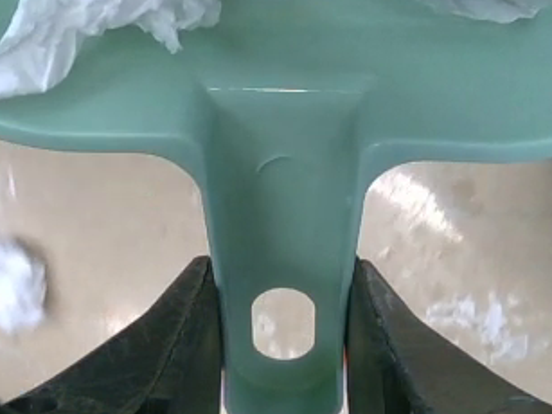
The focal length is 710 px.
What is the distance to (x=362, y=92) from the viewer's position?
0.113 meters

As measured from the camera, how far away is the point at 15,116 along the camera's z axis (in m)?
0.106

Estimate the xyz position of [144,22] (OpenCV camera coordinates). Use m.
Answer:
(-0.021, -0.029, 0.111)

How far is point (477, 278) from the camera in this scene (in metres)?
0.438

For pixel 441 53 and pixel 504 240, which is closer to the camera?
pixel 441 53

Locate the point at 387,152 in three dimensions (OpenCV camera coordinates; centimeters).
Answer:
(1.7, -0.8, 10.7)

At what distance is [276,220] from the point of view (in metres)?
0.122

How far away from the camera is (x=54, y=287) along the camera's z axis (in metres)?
0.443

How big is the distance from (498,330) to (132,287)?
0.229m

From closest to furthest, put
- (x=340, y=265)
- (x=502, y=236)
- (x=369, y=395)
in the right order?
(x=369, y=395)
(x=340, y=265)
(x=502, y=236)

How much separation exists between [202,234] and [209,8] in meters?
0.330

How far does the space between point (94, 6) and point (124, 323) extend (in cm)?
35.9

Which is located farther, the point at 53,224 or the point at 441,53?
the point at 53,224

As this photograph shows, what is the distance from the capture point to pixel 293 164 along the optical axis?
116 millimetres

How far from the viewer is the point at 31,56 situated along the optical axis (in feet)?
0.348

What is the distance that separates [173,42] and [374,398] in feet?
0.208

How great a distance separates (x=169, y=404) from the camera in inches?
3.07

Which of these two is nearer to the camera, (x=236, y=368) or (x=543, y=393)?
(x=236, y=368)

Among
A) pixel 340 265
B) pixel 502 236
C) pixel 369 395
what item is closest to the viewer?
pixel 369 395

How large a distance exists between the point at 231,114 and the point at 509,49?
0.153ft

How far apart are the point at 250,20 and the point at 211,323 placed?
50 millimetres

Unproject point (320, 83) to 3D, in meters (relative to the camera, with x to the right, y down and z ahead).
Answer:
(0.007, -0.020, 0.114)

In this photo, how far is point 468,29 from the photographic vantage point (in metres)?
0.117
